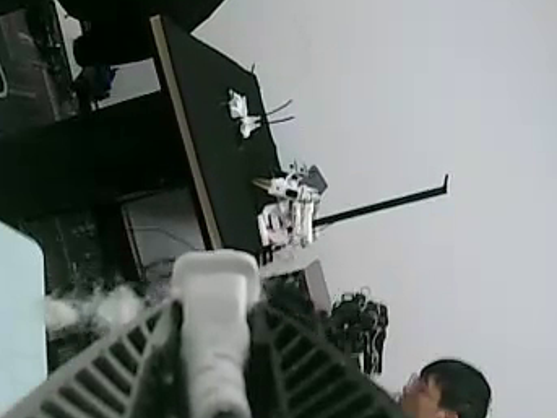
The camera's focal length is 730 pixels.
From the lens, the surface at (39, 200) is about 6 ft away.
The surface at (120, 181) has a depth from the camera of 6 ft.
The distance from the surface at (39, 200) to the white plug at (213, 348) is 6 ft.
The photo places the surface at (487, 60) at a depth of 8 ft.
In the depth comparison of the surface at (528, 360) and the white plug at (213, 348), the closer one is the white plug at (213, 348).
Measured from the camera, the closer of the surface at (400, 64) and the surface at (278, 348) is the surface at (278, 348).
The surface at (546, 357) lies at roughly 8 ft from the camera.
